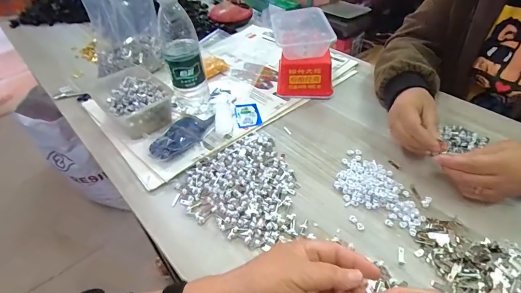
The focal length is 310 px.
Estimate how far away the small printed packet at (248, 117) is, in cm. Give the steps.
Opposite edges: (234, 115), (260, 115)
Actual size ≈ 4.9 cm
Apparent size = 260 - 234 = 26 px
Distance = focal length * actual size / apparent size = 310 * 4.9 / 26 = 58.4 cm
